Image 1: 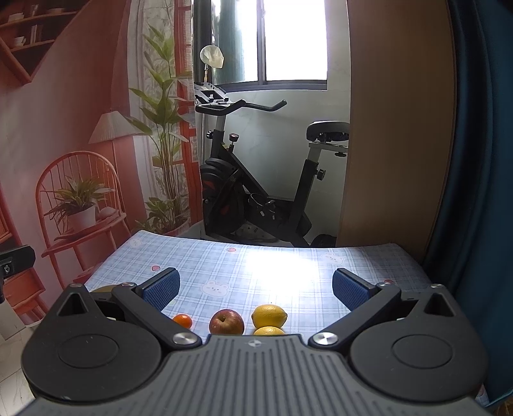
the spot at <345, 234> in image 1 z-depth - 758 mm
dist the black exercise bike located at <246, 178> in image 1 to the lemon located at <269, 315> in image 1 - 968 mm
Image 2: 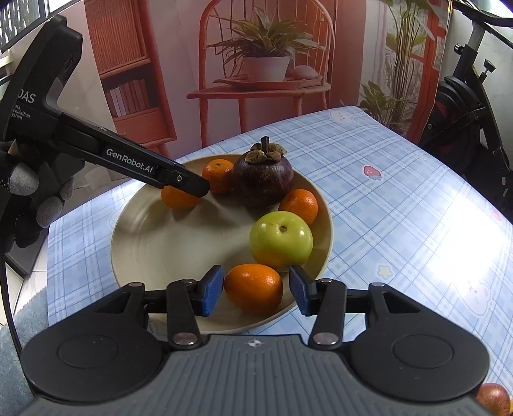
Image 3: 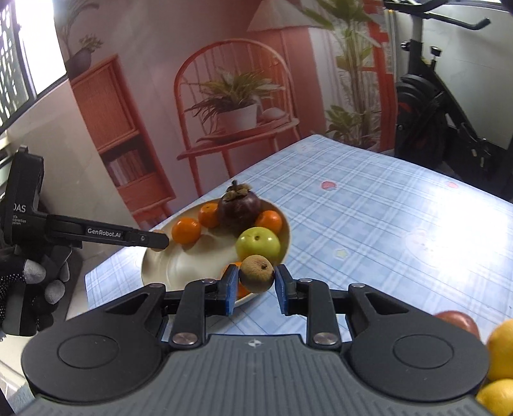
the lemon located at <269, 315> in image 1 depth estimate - 402 mm
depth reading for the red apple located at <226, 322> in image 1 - 380 mm
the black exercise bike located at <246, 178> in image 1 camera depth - 1299 mm
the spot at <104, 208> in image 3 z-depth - 1165 mm
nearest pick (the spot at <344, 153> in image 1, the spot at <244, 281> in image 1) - The spot at <244, 281> in image 1
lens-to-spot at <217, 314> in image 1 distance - 401 mm
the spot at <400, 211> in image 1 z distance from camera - 626 mm
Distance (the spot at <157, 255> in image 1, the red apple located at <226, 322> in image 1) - 358 mm
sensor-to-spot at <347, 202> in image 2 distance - 241 mm
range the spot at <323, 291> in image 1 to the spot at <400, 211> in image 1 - 351 mm
